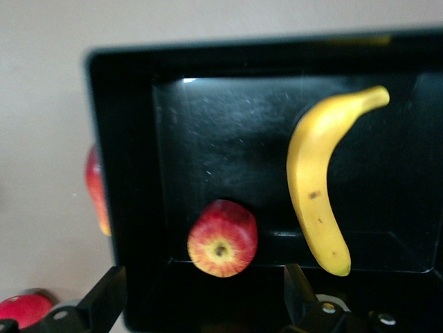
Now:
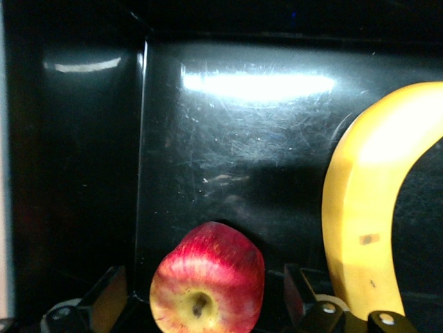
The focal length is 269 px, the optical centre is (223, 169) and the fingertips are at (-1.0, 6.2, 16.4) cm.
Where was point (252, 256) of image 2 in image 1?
[247, 216]
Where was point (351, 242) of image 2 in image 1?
[304, 198]
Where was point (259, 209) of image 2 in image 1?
[248, 186]
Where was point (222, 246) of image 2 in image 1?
[228, 213]
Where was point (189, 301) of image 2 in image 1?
[213, 248]
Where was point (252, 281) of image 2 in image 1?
[250, 230]
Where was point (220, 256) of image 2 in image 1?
[228, 219]
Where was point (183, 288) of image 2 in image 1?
[209, 241]
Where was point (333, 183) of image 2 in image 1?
[290, 164]
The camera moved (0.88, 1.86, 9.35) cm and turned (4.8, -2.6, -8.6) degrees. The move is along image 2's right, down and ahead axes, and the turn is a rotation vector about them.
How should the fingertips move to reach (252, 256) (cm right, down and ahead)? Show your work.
Match in image 1: (247, 216)
Lens distortion: small
Without the rotation = (247, 216) rotated by (-4.8, 2.6, 8.6) degrees = (251, 244)
Disparity in y = 244 - 256 = -12 px
Pixels from centre = 244 - 169 = 75 px
Depth = (focal length × move down - pixels from centre × move ahead) / disparity = (269 × 1.86 - 75 × 9.35) / (-12) = (500.34 - 701.25) / (-12) = -200.91 / (-12) = 16.7 cm
Right of the camera = (x - centre x) × depth / focal length = (252 - 223) × 16.7 / 269 = 1.8 cm
Down from the camera = (y - centre y) × depth / focal length = (256 - 169) × 16.7 / 269 = 5.4 cm
Offset = (right, down, depth) - fingertips = (1.8, 5.4, 16.7) - (-1.0, 6.2, 16.4) = (2.8, -0.8, 0.3) cm
Between the fingers? maybe
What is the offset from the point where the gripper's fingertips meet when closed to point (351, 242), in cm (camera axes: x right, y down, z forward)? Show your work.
Match in image 1: (304, 198)
Lens distortion: small
Without the rotation = (304, 198) rotated by (-4.8, 2.6, 8.6) degrees = (312, 235)
Disparity in x = 312 - 351 = -39 px
Pixels from centre = 312 - 223 = 89 px
Depth = (focal length × move right - pixels from centre × move ahead) / disparity = (269 × 0.88 - 89 × 9.35) / (-39) = (236.72 - 832.15) / (-39) = -595.43 / (-39) = 15.3 cm
Right of the camera = (x - centre x) × depth / focal length = (351 - 223) × 15.3 / 269 = 7.3 cm
Down from the camera = (y - centre y) × depth / focal length = (242 - 169) × 15.3 / 269 = 4.2 cm
Offset = (right, down, depth) - fingertips = (7.3, 4.2, 15.3) - (-1.0, 6.2, 16.4) = (8.3, -2.0, -1.1) cm
Between the fingers? no
